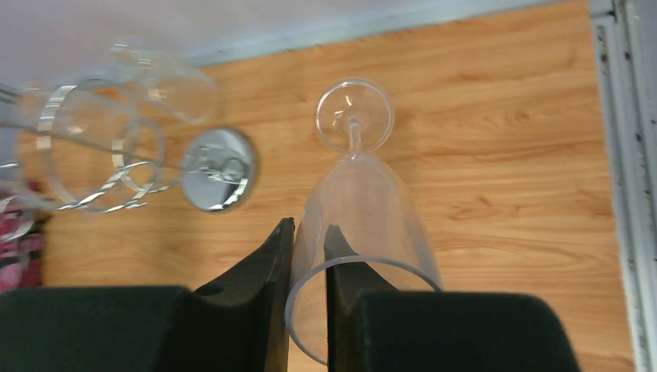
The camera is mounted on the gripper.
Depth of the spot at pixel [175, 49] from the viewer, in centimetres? 62.2
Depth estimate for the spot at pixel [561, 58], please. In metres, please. 0.430
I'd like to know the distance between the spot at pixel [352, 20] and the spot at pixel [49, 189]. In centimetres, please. 70.3
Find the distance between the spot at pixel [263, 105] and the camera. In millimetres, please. 561
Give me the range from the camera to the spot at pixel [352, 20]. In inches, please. 21.1
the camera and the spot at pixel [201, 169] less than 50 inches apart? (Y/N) Y
